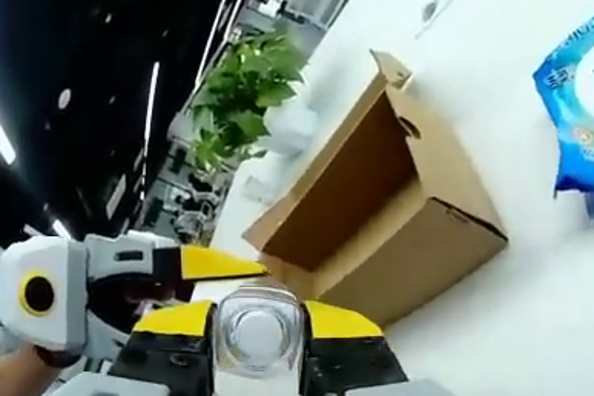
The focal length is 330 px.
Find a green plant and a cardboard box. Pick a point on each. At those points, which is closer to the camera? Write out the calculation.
Green plant: at (250, 79), depth: about 71.6 cm
Cardboard box: at (387, 218), depth: about 34.3 cm
Comparison: 34.3 < 71.6
Closer to the camera: cardboard box
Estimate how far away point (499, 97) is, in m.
0.236
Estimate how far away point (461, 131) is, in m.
0.277
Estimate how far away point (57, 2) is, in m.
2.126
